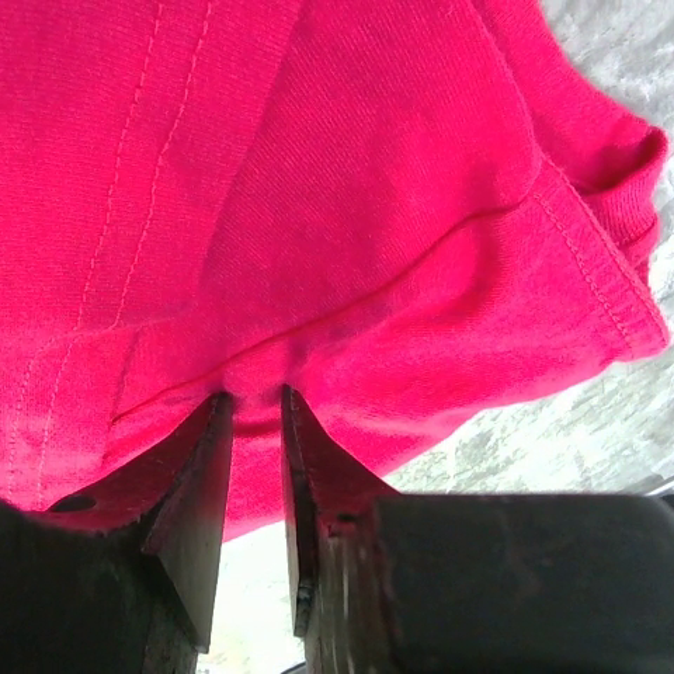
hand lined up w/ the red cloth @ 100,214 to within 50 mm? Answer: no
